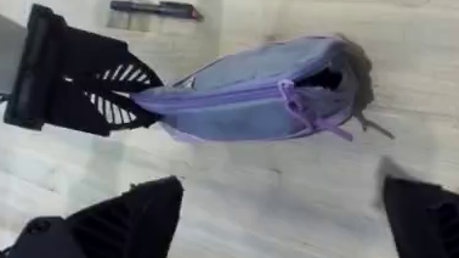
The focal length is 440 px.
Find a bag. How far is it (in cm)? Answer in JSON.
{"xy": [272, 94], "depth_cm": 33.4}
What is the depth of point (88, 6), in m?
0.568
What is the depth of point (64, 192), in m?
0.604
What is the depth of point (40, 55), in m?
0.363
